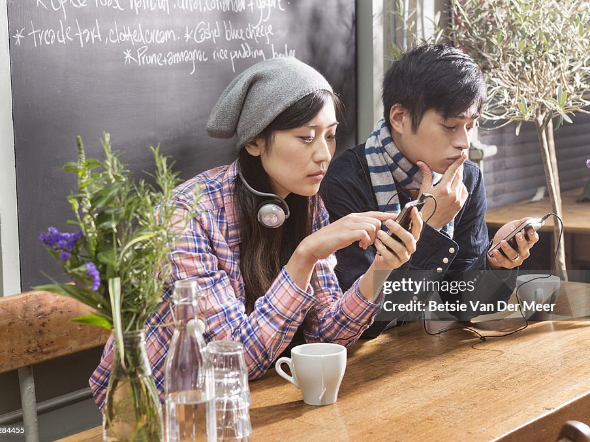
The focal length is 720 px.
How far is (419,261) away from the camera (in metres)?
1.76

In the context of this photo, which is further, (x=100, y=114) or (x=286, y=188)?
(x=100, y=114)

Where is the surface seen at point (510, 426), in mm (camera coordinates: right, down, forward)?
(320, 306, 1063)

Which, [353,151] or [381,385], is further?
[353,151]

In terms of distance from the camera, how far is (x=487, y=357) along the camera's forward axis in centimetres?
142

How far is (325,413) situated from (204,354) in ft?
1.03

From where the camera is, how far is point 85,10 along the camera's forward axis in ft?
5.96

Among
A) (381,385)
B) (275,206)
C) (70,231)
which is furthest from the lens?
(70,231)

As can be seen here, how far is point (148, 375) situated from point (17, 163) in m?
1.02

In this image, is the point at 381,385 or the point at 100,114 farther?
the point at 100,114

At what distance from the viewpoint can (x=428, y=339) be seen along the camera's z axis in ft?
5.12

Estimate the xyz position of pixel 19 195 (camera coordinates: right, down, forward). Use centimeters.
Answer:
(-66, -6, 172)

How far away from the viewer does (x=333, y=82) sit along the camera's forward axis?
2567mm

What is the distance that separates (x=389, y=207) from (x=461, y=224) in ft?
0.78

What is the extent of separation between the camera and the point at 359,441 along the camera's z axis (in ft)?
3.33

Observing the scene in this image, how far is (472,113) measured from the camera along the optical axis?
1.80 m

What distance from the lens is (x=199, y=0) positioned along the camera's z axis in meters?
2.08

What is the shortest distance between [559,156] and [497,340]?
2690 millimetres

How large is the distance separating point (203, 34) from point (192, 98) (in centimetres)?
19

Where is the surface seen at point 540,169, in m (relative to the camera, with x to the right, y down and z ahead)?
(1.32, -0.28, 3.82)

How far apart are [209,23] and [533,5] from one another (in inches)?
43.9

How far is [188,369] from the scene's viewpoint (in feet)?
2.86

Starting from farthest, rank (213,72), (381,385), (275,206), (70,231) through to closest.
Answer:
(213,72) → (70,231) → (275,206) → (381,385)
